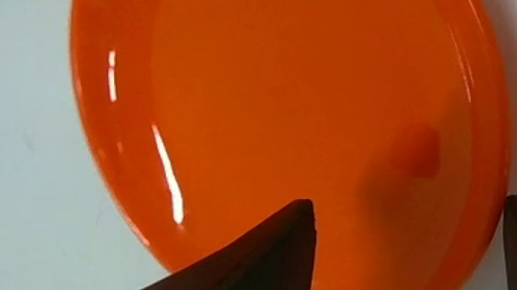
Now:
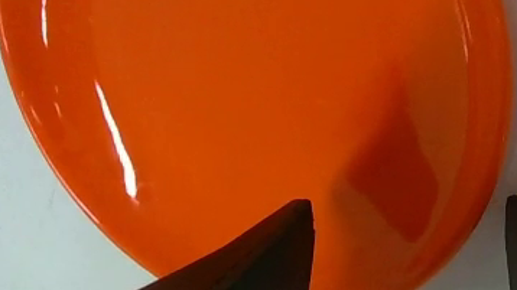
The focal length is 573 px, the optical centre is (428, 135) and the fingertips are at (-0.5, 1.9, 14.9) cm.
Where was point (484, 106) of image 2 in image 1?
[483, 143]
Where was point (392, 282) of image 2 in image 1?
out of view
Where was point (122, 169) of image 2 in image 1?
[171, 197]
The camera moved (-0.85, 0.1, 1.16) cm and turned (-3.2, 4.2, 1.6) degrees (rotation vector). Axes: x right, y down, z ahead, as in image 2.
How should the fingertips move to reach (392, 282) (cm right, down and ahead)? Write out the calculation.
Same point in image 1: out of view, so can't triangulate
Depth ≈ 16.0 cm
Right of the camera = (x − centre x) × depth ÷ focal length = (392 − 428) × 16.0 ÷ 573 = -1.0 cm
Down from the camera = (y − centre y) × depth ÷ focal length = (282 − 135) × 16.0 ÷ 573 = 4.1 cm
From the fingertips = (right, down, depth) − fingertips = (-1.0, 4.1, 16.0) − (-0.5, 1.9, 14.9) = (-0.5, 2.2, 1.1) cm
Between the fingers? no
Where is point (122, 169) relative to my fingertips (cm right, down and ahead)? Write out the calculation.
Same point in image 1: (171, 197)
Lens distortion: small
Corrected for the turn = (171, 197) rotated by (3.2, -4.2, -1.6) degrees = (122, 174)
Shift in y = 174 − 169 = 5 px, too small to triangulate
Depth ≈ 17.9 cm
Right of the camera = (x − centre x) × depth ÷ focal length = (122 − 428) × 17.9 ÷ 573 = -9.6 cm
Down from the camera = (y − centre y) × depth ÷ focal length = (169 − 135) × 17.9 ÷ 573 = 1.1 cm
From the fingertips = (right, down, depth) − fingertips = (-9.6, 1.1, 17.9) − (-0.5, 1.9, 14.9) = (-9.1, -0.8, 3.0) cm
Between the fingers? no
